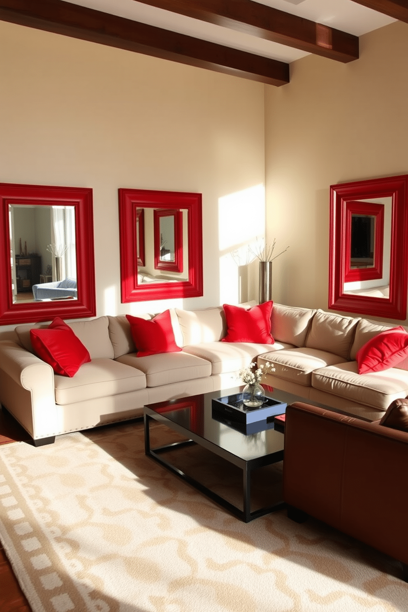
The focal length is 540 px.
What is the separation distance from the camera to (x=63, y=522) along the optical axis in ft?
10.0

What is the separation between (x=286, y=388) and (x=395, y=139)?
2549 mm

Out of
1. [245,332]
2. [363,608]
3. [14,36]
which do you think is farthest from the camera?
[245,332]

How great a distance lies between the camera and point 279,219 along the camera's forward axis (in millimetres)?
6469

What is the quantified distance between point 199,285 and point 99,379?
209 centimetres

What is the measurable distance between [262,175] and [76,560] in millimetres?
5034

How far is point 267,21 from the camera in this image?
4.59m

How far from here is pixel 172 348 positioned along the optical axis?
5324 mm

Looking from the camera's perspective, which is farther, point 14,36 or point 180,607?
point 14,36

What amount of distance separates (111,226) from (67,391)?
1953mm

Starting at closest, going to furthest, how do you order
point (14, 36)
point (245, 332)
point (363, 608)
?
point (363, 608) < point (14, 36) < point (245, 332)

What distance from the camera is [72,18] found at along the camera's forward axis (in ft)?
14.8

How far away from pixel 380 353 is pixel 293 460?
1.92 metres

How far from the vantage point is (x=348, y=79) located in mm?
5422

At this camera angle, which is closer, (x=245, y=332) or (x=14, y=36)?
(x=14, y=36)

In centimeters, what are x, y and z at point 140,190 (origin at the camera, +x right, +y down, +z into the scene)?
(-67, -121, 561)

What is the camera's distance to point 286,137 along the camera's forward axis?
625 cm

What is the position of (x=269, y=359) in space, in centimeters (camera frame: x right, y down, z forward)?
(63, 52, 520)

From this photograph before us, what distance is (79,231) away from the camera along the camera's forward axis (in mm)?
5289

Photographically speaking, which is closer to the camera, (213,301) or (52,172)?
(52,172)

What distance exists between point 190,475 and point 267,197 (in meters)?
3.99

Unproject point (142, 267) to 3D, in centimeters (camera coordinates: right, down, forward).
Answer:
(-66, -41, 577)

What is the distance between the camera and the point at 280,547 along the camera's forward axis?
2.80 metres
